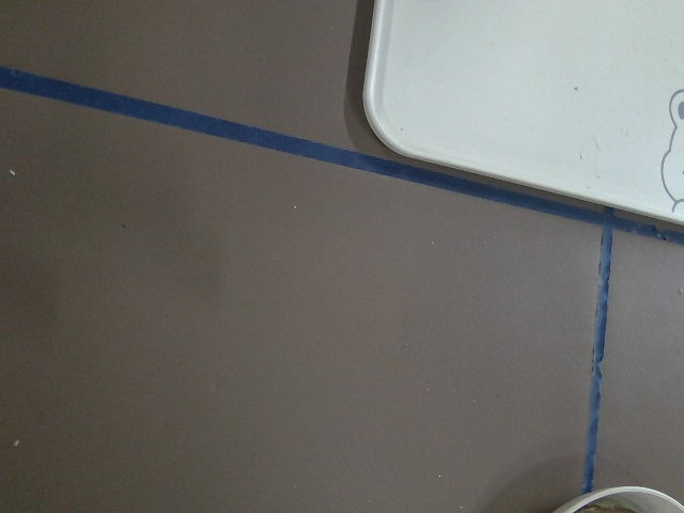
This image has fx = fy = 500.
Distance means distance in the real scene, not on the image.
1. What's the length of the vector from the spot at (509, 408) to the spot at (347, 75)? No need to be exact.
9 inches
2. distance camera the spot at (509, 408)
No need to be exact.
13 inches
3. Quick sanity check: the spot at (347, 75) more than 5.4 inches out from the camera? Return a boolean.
True
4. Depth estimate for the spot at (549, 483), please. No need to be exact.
13 inches
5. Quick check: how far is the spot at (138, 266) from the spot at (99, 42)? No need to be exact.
4 inches
